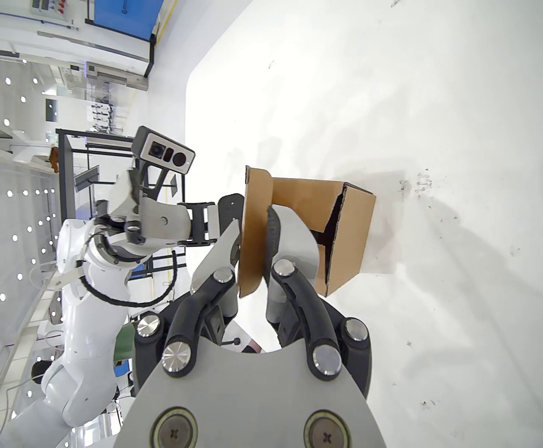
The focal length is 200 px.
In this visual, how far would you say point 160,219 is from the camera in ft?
0.64

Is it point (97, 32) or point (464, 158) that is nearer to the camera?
point (464, 158)

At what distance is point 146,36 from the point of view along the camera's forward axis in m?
2.78

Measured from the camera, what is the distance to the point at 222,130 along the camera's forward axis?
42.4 centimetres

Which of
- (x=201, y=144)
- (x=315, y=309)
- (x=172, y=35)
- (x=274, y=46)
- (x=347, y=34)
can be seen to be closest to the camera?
(x=315, y=309)

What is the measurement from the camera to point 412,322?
0.17 m

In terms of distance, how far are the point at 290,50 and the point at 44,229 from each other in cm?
593.9

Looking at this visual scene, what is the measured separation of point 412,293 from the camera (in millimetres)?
169

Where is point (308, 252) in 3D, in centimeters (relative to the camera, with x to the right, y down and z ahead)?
(2.3, 1.6, 9.3)

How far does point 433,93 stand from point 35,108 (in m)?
5.87

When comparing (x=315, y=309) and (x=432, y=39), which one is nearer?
(x=315, y=309)

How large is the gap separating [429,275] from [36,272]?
6100 mm

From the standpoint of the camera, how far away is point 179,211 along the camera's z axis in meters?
0.21

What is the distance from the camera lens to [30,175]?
12.938 feet

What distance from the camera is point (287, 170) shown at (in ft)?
0.94

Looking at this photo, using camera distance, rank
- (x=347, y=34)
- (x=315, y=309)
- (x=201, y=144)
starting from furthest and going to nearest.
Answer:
(x=201, y=144) > (x=347, y=34) > (x=315, y=309)

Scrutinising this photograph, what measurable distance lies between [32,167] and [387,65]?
238.61 inches

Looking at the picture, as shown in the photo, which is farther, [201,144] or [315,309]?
[201,144]

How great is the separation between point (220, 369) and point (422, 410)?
22.9cm

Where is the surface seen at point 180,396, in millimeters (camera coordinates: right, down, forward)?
(-20, 46, 50)

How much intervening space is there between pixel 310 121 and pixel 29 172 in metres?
6.02

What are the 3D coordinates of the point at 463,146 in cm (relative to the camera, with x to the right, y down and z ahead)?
(15.2, -5.2, 13.5)

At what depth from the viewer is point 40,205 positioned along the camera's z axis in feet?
13.43
